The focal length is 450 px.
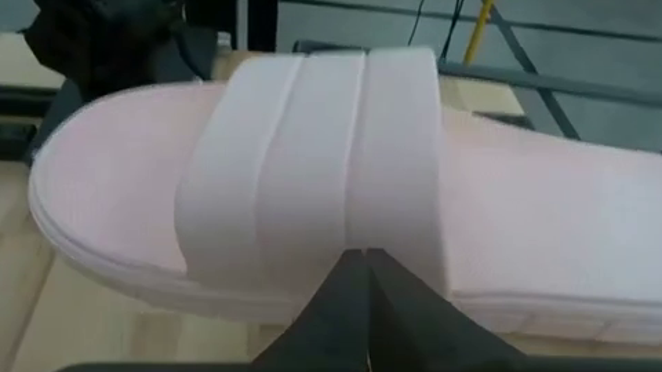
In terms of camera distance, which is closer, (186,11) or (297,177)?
(297,177)

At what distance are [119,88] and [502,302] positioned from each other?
11.77 inches

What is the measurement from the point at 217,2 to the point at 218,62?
0.624ft

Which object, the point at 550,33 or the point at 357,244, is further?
the point at 550,33

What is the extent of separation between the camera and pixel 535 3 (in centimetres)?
288.2

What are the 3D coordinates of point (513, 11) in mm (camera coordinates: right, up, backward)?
(1128, 1077, -2761)

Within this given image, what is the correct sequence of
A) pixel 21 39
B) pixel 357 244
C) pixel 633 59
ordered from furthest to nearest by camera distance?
pixel 633 59
pixel 21 39
pixel 357 244

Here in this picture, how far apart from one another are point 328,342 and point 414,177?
0.065 m

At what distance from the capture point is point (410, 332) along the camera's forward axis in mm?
67

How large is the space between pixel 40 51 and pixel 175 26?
0.301 ft

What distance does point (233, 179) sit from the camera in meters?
0.121

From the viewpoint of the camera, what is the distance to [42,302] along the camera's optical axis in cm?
28.5

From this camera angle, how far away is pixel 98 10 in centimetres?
26.5

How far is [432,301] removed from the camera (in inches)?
3.05

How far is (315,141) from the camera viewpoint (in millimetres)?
129

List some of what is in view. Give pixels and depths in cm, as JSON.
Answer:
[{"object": "wide strap", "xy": [356, 234], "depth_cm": 11.6}]

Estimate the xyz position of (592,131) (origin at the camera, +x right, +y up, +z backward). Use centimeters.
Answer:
(118.5, 24.7, -203.0)

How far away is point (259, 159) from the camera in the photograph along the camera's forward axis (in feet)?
0.412
